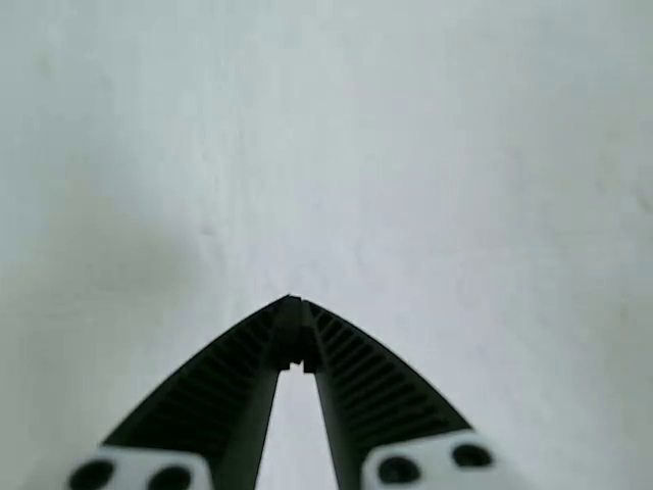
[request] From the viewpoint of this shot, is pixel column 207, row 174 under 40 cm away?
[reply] yes
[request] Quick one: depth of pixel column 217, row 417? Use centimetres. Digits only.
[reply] 8.8
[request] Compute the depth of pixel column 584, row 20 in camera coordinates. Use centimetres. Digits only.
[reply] 23.5
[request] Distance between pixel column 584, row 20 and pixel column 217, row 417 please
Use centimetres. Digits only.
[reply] 25.8
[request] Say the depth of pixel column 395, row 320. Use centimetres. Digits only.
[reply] 23.1
